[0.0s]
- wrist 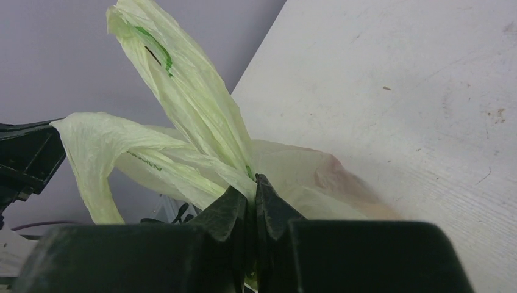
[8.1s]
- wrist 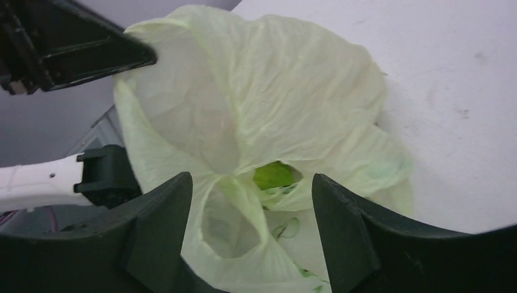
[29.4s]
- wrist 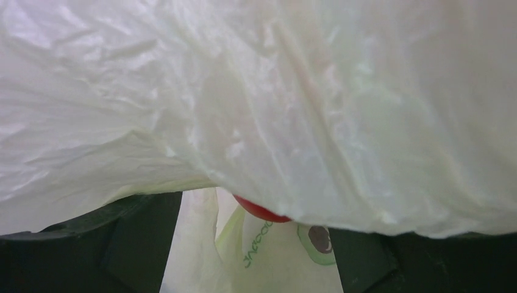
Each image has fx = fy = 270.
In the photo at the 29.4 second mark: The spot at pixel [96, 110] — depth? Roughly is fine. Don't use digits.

Seventy-four millimetres

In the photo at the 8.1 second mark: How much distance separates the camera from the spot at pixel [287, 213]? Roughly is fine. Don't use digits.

Three hundred ninety-five millimetres

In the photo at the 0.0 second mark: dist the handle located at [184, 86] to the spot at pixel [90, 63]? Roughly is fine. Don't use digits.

Five hundred fifty-four millimetres

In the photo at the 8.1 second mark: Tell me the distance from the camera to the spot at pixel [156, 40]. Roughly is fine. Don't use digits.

Two hundred twenty-three millimetres

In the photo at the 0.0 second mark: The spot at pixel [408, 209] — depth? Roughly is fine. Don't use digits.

Two hundred eighty-one millimetres

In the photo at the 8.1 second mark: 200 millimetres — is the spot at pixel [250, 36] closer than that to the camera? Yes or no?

No

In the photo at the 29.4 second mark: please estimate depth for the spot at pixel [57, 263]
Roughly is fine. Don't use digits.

Fifty-five millimetres

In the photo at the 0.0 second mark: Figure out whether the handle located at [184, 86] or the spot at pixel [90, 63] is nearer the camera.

The handle located at [184, 86]

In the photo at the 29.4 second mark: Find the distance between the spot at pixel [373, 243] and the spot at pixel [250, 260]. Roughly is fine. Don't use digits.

One hundred twenty-three millimetres

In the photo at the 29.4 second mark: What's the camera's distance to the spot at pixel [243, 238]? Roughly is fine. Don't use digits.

One hundred ninety-three millimetres

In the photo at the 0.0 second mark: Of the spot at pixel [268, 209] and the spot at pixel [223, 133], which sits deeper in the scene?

The spot at pixel [223, 133]

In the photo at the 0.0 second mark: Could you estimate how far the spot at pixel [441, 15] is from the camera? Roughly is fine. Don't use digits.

Three hundred thirty-four millimetres

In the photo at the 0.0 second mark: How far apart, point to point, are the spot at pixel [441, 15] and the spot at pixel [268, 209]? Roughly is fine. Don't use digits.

Three hundred eighty-six millimetres

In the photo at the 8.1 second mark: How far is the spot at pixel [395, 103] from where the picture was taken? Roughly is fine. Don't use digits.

Four hundred two millimetres

